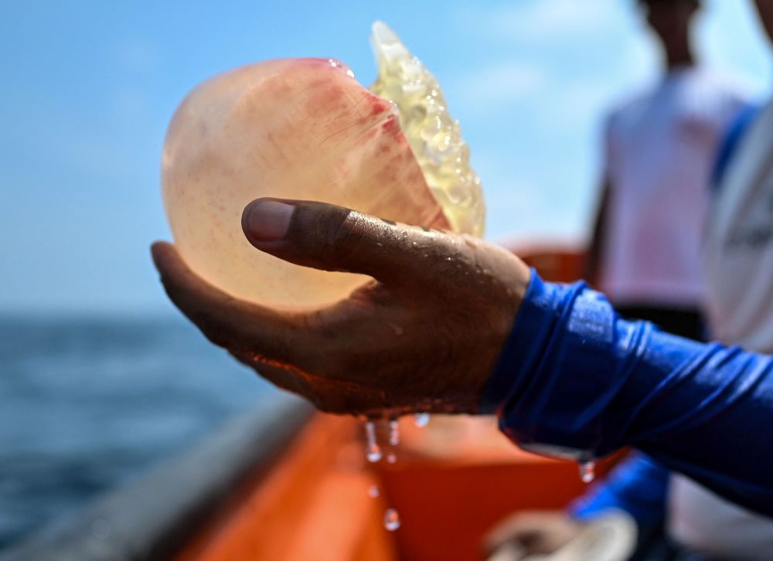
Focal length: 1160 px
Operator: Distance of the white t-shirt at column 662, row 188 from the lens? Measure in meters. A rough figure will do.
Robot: The white t-shirt at column 662, row 188 sits about 2.6 m away.
